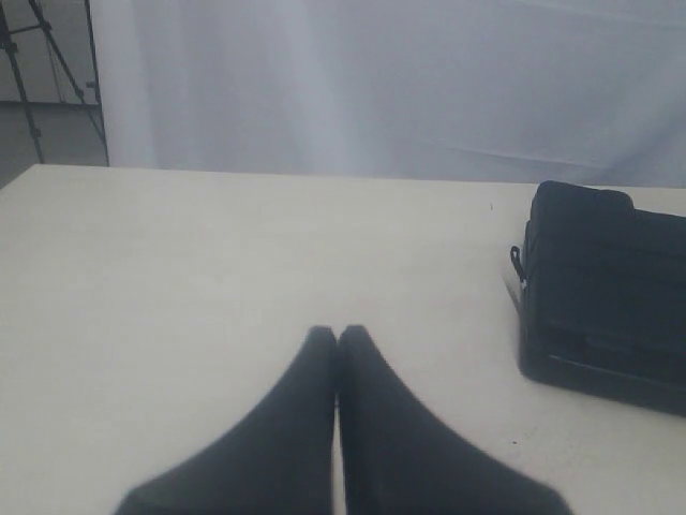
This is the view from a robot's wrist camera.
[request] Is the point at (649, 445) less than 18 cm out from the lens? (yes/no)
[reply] No.
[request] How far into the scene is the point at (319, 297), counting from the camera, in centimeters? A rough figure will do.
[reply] 46 cm.
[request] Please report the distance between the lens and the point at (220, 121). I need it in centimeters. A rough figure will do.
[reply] 92 cm.
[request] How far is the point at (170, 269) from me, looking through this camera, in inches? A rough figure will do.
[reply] 19 in.
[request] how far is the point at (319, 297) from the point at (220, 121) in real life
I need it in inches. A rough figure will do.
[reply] 22 in.
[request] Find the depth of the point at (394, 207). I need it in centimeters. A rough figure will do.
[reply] 61 cm.
